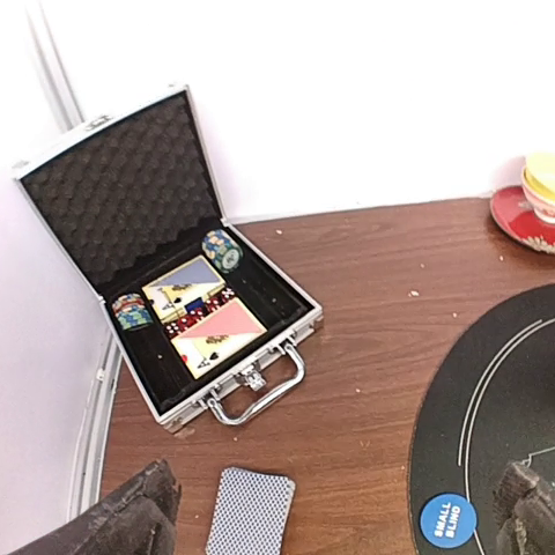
(1) from the fingertips, is the metal case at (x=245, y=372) under 66 cm away
1: Yes
2: No
Solution: 1
(2) In the image seen by the wrist camera, must the arm shift upward or downward to aim at the blue disc?
1: up
2: down
Solution: 2
(3) how far left or right do the fingers have to go to be in line with the blue disc
1: 10 cm to the right
2: 10 cm to the left
Solution: 1
(4) With 26 cm more along my pointing direction, would I still be short of the blue disc?
1: Yes
2: No
Solution: 2
